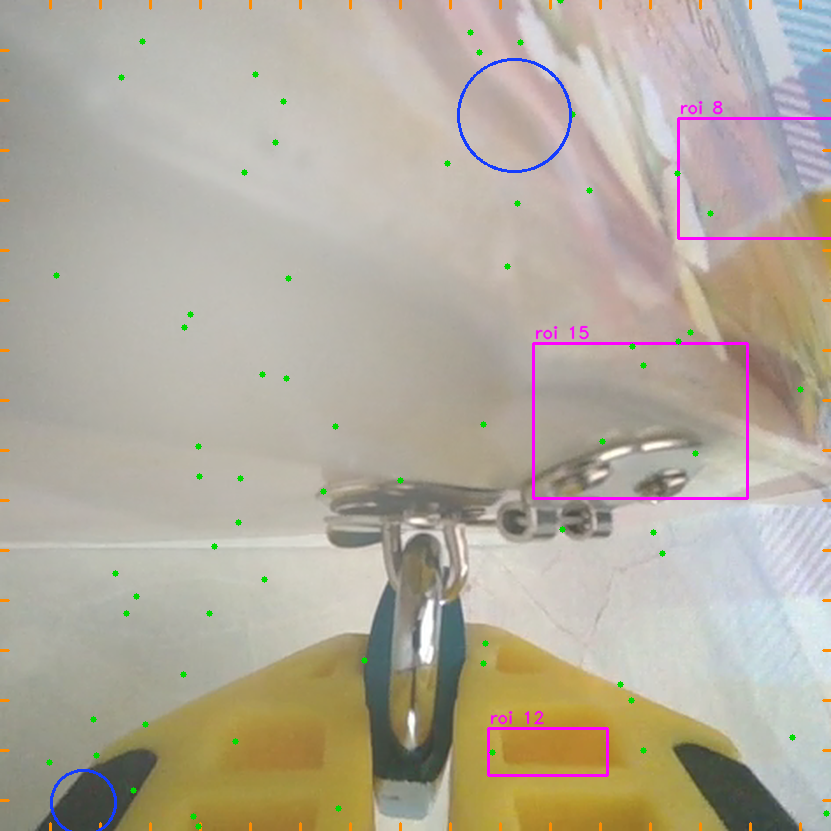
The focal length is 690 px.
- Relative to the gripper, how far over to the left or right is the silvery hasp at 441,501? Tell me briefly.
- Just about 0.004 meters right.
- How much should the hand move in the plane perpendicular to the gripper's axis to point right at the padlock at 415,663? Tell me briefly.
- Roughly 0.000 meters right and 0.015 meters up.
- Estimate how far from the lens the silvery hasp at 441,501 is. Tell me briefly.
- I'd say 0.081 meters.
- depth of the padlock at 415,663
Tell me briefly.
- It's 0.075 meters away.
